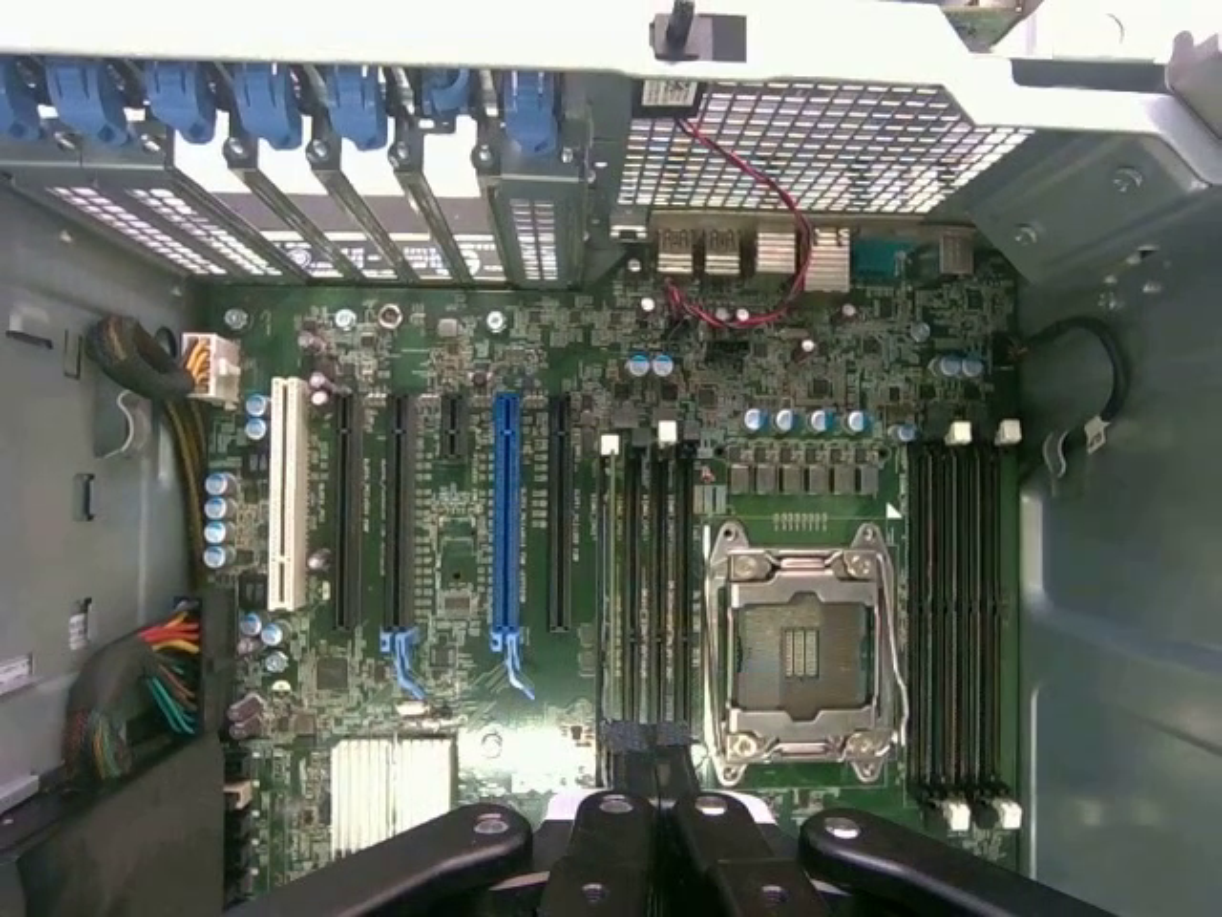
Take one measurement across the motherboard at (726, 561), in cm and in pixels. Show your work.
Actual span ≈ 31.7 cm
Edge pixels: (215, 580), (1014, 551)
Span in pixels = √((1014 − 215)² + (580 − 551)²) = 800 px
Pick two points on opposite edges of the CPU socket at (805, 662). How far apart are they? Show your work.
Actual span ≈ 8.3 cm
Edge pixels: (805, 549), (805, 761)
Span in pixels = 761 − 549 = 212 px
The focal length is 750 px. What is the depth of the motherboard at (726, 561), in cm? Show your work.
Depth = focal length × actual span / span in pixels = 750 × 31.7 / 800 = 29.7 cm
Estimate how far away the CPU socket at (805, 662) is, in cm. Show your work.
Depth = focal length × actual span / span in pixels = 750 × 8.3 / 212 = 29.4 cm
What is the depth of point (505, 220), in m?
0.22
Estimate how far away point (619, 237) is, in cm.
27.6
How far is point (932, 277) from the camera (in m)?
0.29
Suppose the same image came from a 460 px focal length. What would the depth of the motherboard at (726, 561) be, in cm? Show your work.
Depth = focal length × actual span / span in pixels = 460 × 31.7 / 800 = 18.2 cm
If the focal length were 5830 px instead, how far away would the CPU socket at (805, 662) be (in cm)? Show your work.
Depth = focal length × actual span / span in pixels = 5830 × 8.3 / 212 = 228.3 cm
